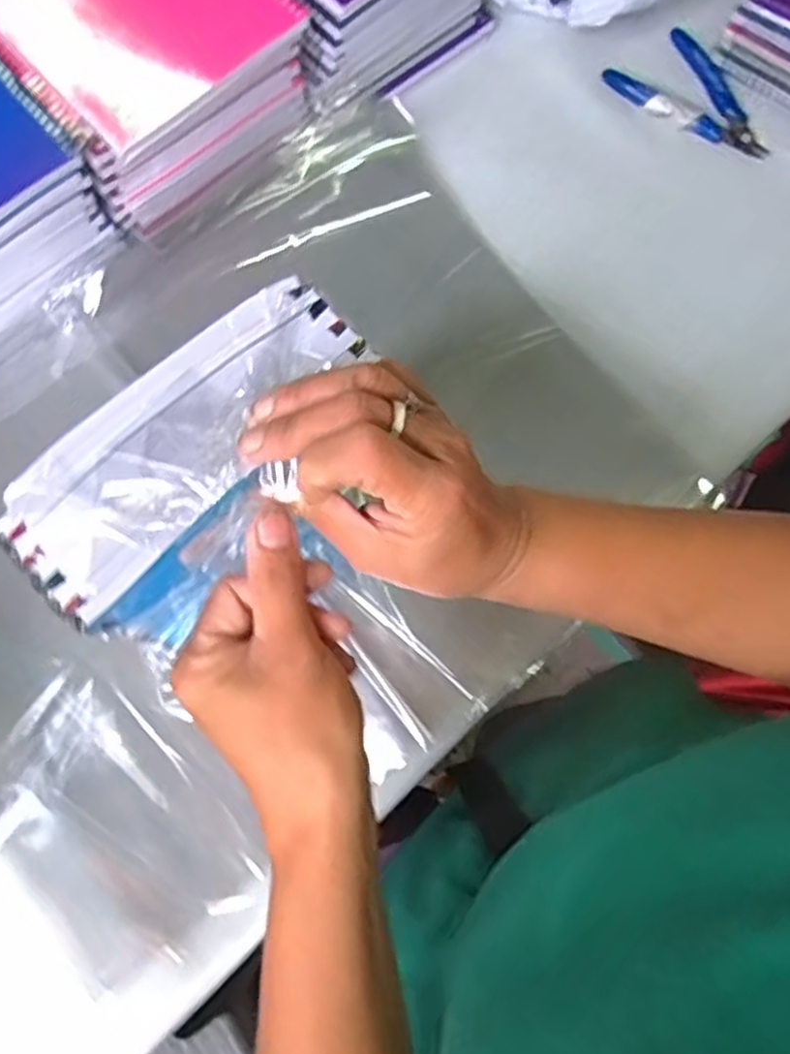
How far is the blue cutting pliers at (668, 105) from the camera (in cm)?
53.9
